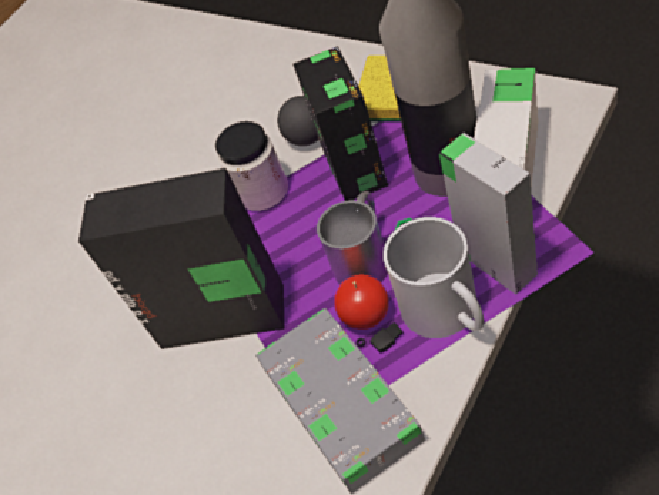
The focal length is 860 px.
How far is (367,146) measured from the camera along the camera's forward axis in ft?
3.362

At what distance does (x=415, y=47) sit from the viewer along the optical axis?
87.5 cm

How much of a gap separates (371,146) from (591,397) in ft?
3.095

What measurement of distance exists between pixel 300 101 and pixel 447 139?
9.23 inches

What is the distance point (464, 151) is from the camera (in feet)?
2.816

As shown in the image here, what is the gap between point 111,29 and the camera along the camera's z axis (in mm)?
1437

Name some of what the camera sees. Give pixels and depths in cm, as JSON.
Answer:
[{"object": "box", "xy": [184, 258], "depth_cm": 88.1}, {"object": "mug", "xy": [350, 230], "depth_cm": 101.1}, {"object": "jar", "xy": [251, 164], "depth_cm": 104.6}, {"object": "bottle", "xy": [427, 67], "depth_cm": 89.3}]

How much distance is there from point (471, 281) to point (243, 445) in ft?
0.980

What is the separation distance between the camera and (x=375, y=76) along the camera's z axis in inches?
46.26

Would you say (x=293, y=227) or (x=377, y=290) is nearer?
(x=377, y=290)

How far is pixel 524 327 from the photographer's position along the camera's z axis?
1.853 m

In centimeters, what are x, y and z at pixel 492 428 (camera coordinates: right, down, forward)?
(33.1, 36.7, 173.0)

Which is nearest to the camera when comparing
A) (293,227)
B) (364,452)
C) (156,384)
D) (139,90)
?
(364,452)

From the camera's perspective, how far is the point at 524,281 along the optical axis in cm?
94.2

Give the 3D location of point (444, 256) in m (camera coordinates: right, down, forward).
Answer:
(0.128, 0.009, 0.953)

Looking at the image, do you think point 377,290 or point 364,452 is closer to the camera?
point 364,452

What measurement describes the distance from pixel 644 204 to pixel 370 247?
1234mm

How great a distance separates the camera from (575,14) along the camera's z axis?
7.909 feet
